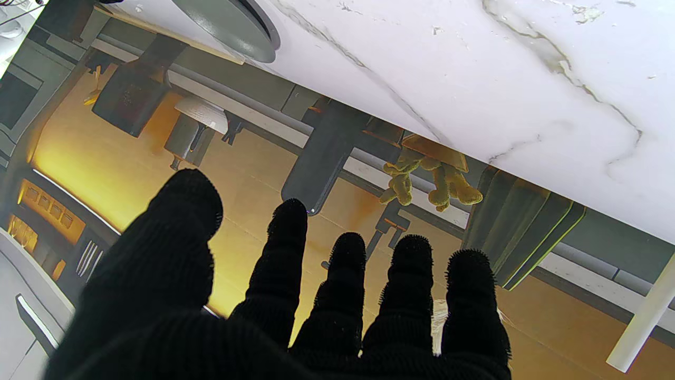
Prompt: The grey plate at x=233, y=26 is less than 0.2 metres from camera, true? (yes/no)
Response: No

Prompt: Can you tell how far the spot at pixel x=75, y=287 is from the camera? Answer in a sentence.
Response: The depth of the spot at pixel x=75, y=287 is 0.673 metres.

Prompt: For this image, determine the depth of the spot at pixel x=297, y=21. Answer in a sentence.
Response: The spot at pixel x=297, y=21 has a depth from the camera of 0.335 metres.

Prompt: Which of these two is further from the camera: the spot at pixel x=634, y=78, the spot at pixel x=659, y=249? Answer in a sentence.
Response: Comparing the spot at pixel x=659, y=249 and the spot at pixel x=634, y=78, the more distant object is the spot at pixel x=659, y=249.

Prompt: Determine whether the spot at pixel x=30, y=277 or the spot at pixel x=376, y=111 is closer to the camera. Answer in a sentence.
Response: Of the spot at pixel x=30, y=277 and the spot at pixel x=376, y=111, the lower depth value goes to the spot at pixel x=376, y=111.

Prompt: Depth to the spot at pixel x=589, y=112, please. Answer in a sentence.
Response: The camera is separated from the spot at pixel x=589, y=112 by 0.223 metres.

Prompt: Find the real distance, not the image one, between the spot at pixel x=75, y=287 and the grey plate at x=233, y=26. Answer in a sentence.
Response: The segment joining the spot at pixel x=75, y=287 and the grey plate at x=233, y=26 has a length of 0.699 metres.

